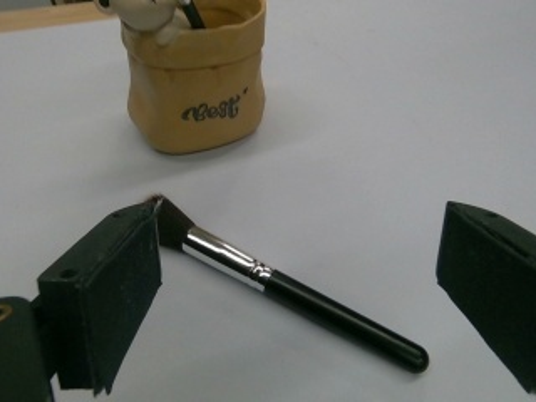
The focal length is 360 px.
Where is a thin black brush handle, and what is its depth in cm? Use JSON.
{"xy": [283, 288], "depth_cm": 16.0}
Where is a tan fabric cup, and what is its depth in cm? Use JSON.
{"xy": [195, 96], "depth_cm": 19.0}
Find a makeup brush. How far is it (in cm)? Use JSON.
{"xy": [183, 237], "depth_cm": 17.5}
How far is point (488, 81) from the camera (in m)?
0.291
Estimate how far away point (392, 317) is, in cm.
16.3
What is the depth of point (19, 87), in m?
0.262
